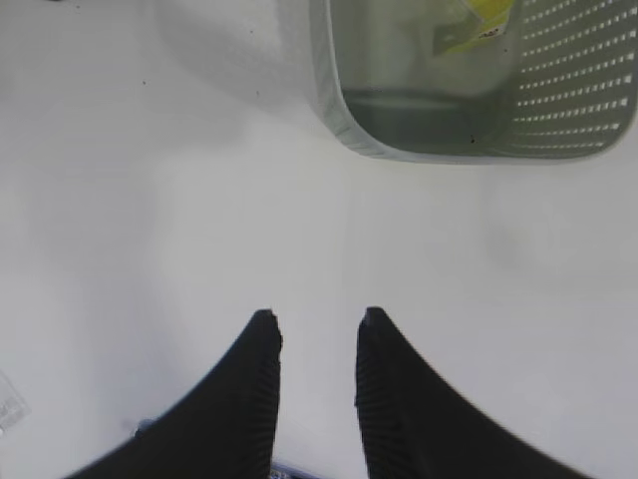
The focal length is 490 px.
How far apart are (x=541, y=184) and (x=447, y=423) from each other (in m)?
0.289

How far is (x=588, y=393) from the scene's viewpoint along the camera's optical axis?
1.096 ft

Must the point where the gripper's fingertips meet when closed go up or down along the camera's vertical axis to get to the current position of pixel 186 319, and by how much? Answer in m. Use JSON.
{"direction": "down", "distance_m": 0.032}

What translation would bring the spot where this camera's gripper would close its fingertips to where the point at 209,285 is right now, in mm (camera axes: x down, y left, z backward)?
(13, 64, -167)

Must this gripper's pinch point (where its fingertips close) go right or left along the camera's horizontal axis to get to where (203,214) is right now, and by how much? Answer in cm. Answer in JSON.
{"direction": "left", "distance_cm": 6.7}

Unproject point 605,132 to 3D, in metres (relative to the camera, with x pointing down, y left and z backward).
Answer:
(-0.043, -0.139, -0.242)

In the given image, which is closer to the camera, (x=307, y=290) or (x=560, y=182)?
(x=307, y=290)

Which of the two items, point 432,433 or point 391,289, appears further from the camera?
point 391,289

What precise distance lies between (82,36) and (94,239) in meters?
0.112

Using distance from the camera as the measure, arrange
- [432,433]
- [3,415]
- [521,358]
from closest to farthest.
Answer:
[432,433] < [3,415] < [521,358]

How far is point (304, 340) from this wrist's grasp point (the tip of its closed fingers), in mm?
184

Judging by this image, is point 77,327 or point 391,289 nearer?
point 77,327

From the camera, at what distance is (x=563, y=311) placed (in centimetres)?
33.0

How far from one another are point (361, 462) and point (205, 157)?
0.688ft

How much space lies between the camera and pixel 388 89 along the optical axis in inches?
12.05

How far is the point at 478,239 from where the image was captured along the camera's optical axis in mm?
318

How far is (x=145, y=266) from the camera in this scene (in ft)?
0.922

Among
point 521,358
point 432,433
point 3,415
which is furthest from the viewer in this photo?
point 521,358

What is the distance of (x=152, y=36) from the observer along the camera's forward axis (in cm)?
28.0

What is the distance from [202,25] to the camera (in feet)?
0.933

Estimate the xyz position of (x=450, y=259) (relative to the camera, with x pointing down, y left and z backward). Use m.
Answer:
(0.025, -0.083, -0.315)

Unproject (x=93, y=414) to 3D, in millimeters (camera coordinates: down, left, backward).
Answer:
(109, 128, -278)

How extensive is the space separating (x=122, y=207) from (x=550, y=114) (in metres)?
0.252

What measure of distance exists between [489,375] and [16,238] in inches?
11.63

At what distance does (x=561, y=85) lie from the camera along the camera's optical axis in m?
0.283

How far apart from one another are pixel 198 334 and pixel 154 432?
0.226 metres

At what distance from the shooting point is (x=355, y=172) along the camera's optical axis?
303 mm
